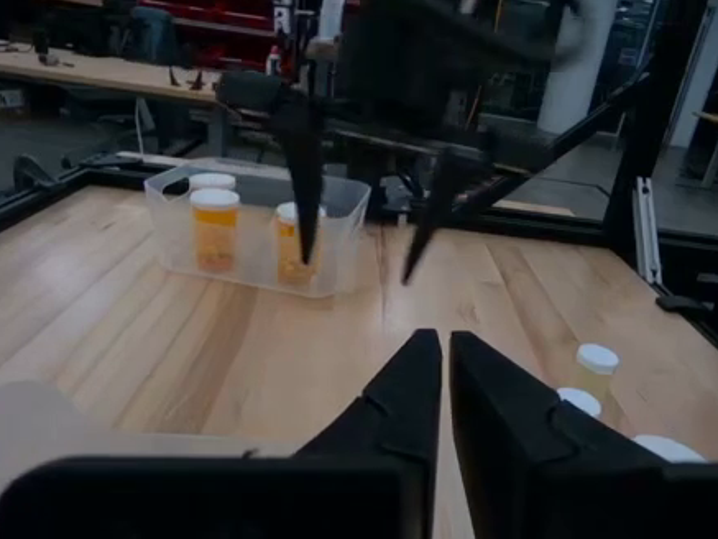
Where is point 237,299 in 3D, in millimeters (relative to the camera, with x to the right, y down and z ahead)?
(-110, 28, 501)

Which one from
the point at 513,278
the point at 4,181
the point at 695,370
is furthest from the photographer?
the point at 4,181

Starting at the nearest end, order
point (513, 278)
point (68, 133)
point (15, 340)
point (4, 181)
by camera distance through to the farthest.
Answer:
1. point (15, 340)
2. point (513, 278)
3. point (4, 181)
4. point (68, 133)

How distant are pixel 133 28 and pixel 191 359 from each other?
346.6cm

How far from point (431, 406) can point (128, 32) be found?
3758 mm

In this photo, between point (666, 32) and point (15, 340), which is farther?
point (666, 32)

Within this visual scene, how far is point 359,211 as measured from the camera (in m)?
0.536

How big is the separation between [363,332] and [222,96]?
0.246m

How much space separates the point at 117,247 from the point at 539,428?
0.583 m

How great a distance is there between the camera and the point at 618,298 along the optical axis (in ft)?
1.974

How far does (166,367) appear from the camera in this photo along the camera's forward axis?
0.399m

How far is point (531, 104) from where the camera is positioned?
4.163 m

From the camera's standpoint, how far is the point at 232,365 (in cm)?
40.9

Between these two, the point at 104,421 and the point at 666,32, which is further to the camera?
the point at 666,32

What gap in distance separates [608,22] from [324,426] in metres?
4.949

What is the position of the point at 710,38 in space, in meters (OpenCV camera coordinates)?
(3.032, -1.993, 4.304)

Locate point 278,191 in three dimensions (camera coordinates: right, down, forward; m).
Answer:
(-0.102, -0.100, 0.696)

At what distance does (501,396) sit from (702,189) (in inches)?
201.57

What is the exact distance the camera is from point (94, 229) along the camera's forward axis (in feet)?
2.005

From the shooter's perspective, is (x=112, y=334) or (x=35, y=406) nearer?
(x=35, y=406)

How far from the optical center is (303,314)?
491 millimetres

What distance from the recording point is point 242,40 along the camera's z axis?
4003 millimetres

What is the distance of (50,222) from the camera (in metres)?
0.616
